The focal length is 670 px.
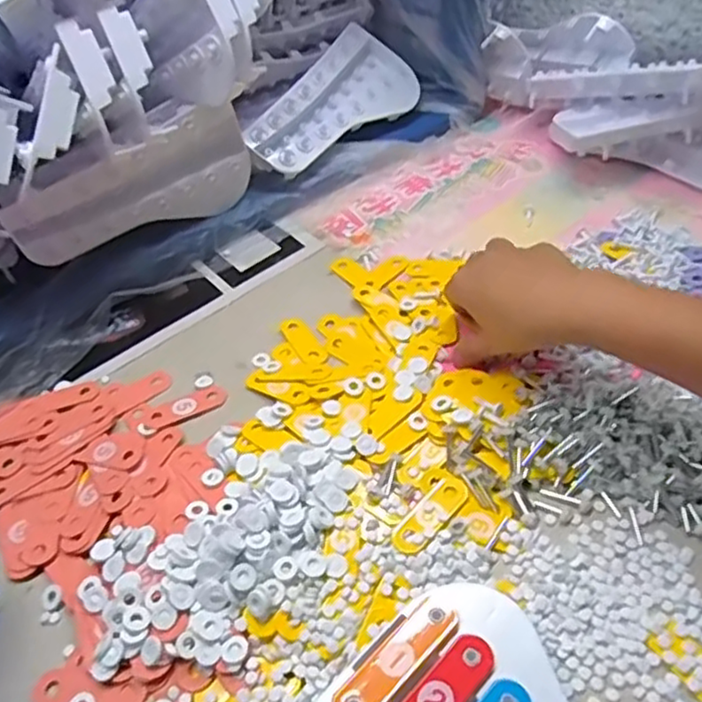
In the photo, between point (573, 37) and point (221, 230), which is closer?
point (221, 230)

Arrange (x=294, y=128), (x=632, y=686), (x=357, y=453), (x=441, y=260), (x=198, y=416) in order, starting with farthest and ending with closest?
(x=294, y=128) > (x=441, y=260) > (x=198, y=416) > (x=357, y=453) > (x=632, y=686)

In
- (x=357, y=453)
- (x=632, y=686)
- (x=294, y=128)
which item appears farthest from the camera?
(x=294, y=128)

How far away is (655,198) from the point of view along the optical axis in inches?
26.77

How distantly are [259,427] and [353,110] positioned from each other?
41.1cm

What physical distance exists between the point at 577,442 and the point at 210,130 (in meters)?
0.433

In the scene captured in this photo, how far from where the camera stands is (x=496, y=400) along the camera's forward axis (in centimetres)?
49.6

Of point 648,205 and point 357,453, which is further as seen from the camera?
point 648,205

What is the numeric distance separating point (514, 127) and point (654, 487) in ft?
1.708

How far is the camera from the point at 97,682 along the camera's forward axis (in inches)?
15.62

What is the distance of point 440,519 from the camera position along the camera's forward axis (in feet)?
1.451

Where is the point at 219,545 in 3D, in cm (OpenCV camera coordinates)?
(-8.3, 12.3, 42.2)

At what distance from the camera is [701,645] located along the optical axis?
383mm

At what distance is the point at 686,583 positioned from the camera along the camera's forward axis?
0.410m

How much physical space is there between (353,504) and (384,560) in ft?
0.140

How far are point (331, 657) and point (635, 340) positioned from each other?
25.9 centimetres

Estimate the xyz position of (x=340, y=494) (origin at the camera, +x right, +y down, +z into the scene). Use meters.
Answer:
(-0.007, 0.097, 0.451)

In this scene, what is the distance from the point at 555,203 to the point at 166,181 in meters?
0.393

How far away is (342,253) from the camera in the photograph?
0.669 m

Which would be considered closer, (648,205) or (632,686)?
(632,686)

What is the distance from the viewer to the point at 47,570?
45.8 cm

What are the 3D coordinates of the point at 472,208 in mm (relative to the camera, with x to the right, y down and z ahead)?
(128, -149, 700)

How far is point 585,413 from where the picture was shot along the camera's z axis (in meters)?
0.479
